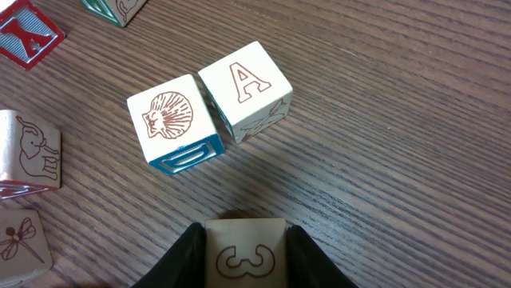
Q: If someone viewed this photo upside down, would the numbered block @ (x=245, y=241) look lower than the cube @ (x=174, y=127) to them? Return JSON.
A: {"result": "no"}
Q: In top-left-origin pixel coordinates, is the y of the cube @ (x=174, y=127) minus the y of the numbered block @ (x=245, y=241) negative or positive? Return JSON.
A: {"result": "negative"}
Q: Would the cube @ (x=174, y=127) sit on the left once the photo is rotated through 180 degrees? Return JSON.
A: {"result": "no"}
